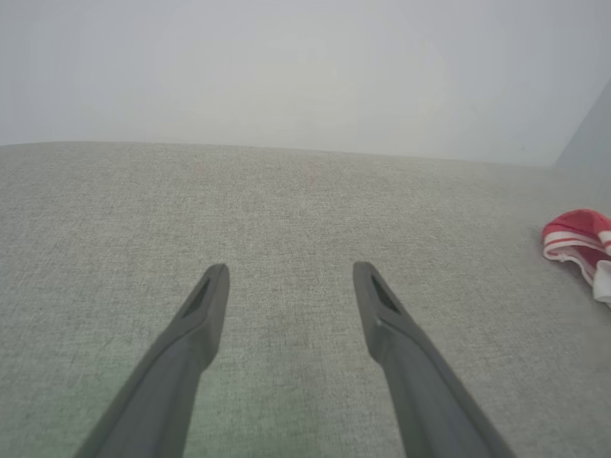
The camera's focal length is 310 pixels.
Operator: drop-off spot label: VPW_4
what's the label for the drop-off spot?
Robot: the drop-off spot is labelled VPW_4.
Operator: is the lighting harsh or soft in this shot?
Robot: it's soft and a bit dim, with no harsh shadows.
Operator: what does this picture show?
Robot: two dark gripper fingers over a mostly empty grey surface, with a pale wall behind and a bit of red and white striped cloth at the right edge.
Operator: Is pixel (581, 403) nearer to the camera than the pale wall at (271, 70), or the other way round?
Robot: pixel (581, 403)
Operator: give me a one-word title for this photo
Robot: gripper
